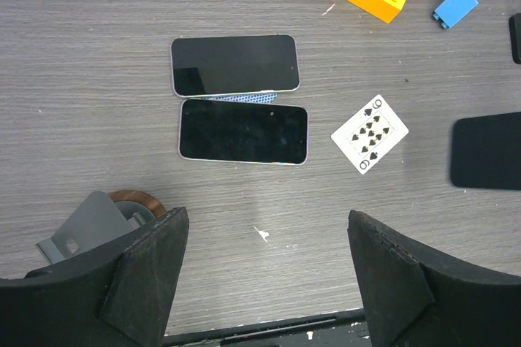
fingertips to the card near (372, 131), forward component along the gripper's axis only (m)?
0.214 metres.
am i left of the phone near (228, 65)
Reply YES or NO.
NO.
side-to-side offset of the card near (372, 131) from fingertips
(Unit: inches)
Right by 5.1 inches.
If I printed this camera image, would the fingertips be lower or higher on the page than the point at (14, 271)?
Higher.
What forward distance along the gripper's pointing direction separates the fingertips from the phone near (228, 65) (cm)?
25.2 centimetres.
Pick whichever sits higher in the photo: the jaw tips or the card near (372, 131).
The card near (372, 131).
